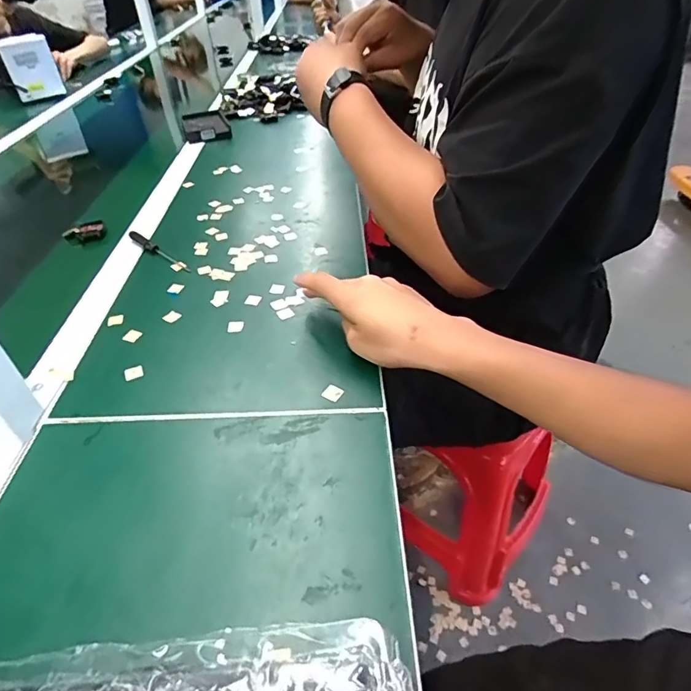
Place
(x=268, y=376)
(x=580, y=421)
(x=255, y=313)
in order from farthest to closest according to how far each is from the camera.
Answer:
1. (x=255, y=313)
2. (x=268, y=376)
3. (x=580, y=421)

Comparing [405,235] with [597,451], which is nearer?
[597,451]

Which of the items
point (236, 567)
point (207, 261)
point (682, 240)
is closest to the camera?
point (236, 567)

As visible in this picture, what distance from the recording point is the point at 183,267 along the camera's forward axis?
58.2cm

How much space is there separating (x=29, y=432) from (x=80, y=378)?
0.238ft

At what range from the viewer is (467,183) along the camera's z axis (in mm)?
397

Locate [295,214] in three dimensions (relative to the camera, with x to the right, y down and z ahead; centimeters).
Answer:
(-7.4, -19.3, 68.3)

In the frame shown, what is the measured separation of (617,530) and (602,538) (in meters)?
0.04

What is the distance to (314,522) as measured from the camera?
1.085 ft

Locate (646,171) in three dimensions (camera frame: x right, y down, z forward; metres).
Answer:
(0.306, -0.178, 0.486)

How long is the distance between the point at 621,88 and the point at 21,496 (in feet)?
1.82

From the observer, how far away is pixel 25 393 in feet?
1.25

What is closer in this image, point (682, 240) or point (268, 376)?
point (268, 376)

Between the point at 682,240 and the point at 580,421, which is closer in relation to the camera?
the point at 580,421

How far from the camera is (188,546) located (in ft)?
1.06

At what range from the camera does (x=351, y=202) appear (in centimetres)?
69.8

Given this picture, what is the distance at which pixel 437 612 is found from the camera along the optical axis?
3.074ft

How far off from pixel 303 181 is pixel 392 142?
0.33 metres

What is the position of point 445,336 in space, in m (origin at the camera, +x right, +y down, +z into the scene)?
(0.082, -0.007, 0.392)

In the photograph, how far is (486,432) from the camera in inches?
26.42

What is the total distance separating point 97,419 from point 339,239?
1.237 ft

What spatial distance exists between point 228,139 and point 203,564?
2.816 ft

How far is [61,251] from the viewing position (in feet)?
2.12
